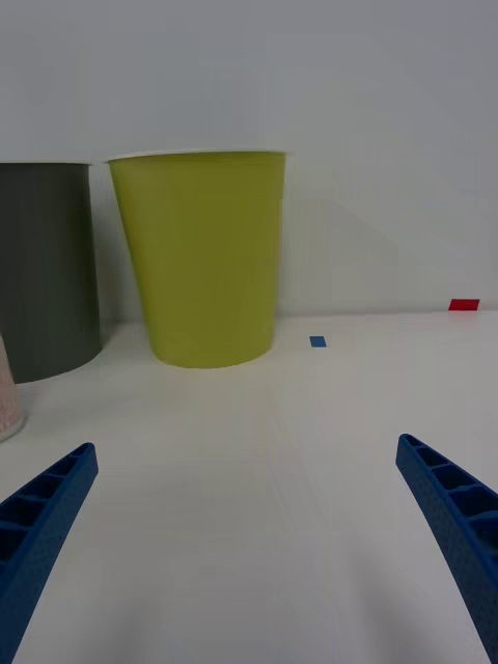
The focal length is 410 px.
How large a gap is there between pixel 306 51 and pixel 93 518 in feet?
1.80

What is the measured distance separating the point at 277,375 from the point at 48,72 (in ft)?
1.54

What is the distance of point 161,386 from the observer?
434mm

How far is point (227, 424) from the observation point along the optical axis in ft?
1.18

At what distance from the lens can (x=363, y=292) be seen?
619 millimetres

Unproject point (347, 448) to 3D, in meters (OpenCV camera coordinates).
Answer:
(0.079, 0.092, 0.321)

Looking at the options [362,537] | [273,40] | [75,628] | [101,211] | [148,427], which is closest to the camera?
[75,628]

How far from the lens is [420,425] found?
34.6 cm

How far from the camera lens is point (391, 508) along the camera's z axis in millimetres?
261

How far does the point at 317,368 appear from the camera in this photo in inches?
18.04

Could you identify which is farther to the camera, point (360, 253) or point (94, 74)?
point (360, 253)

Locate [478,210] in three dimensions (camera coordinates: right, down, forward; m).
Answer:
(0.326, -0.174, 0.569)

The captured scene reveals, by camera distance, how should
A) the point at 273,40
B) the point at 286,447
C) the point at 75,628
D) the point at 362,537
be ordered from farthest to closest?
the point at 273,40, the point at 286,447, the point at 362,537, the point at 75,628

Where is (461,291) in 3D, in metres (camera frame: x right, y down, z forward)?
(0.325, -0.064, 0.616)

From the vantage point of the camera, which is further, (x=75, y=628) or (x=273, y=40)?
(x=273, y=40)

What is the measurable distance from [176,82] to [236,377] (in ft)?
1.24

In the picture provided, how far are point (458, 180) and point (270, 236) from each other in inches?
12.03

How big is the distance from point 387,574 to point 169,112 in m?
0.54

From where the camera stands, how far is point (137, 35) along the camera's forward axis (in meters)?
0.49

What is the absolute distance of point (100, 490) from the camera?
0.946ft

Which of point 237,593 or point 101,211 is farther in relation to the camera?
point 101,211

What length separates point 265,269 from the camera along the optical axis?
0.45 meters

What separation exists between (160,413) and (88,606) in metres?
0.19
